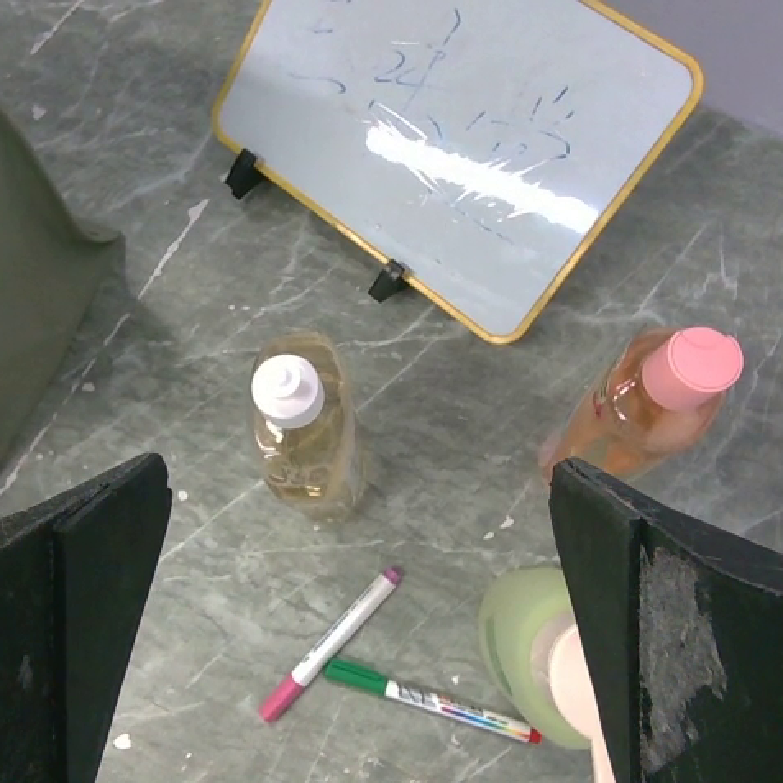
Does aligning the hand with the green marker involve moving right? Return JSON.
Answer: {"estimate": false}
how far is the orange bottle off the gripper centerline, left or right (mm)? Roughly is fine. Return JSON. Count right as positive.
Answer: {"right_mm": 124}
